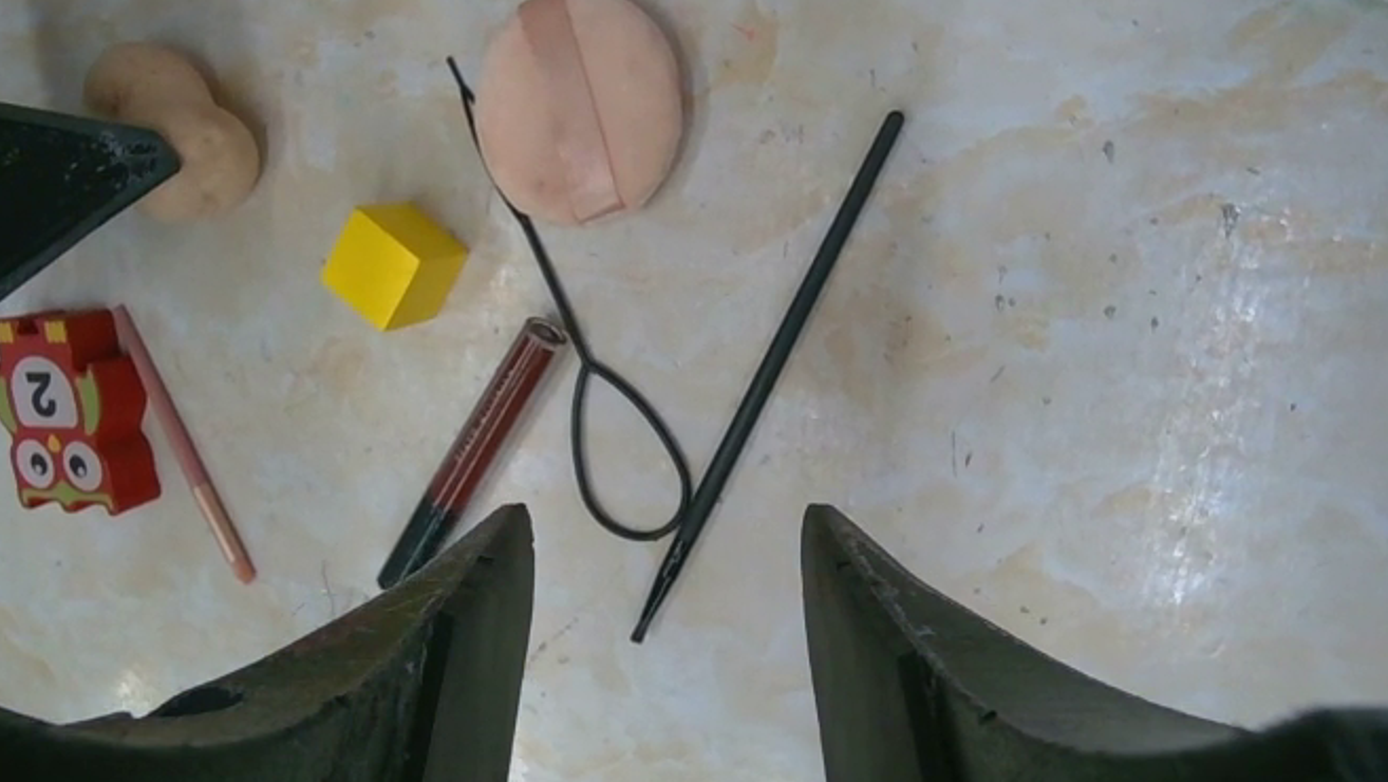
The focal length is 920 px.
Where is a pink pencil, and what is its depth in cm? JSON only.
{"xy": [189, 461], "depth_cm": 31.7}
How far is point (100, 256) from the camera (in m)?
0.31
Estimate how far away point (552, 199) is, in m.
0.24
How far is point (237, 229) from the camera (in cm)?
29.1
